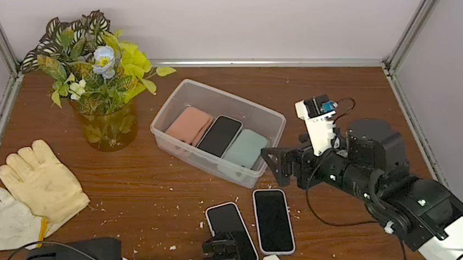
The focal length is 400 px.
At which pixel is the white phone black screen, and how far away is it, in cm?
(272, 209), 91.8 cm
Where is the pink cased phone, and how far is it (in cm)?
(190, 126), 106.6 cm
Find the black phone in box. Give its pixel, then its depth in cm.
(218, 139), 104.6 cm
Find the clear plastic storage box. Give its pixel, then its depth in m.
(226, 136), 1.048 m
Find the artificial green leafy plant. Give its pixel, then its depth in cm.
(95, 69), 87.1 cm
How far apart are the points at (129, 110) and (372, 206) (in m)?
0.695
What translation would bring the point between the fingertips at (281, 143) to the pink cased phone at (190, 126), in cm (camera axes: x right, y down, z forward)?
-15.7, -0.8, 33.6
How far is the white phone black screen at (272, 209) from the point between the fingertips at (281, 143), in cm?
25.6
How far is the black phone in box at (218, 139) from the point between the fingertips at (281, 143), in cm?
32.9
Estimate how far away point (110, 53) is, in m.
0.884
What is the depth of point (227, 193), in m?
0.962
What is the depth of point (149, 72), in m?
0.913
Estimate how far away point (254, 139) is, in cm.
104.7
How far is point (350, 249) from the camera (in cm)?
87.0
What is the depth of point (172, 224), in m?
0.916
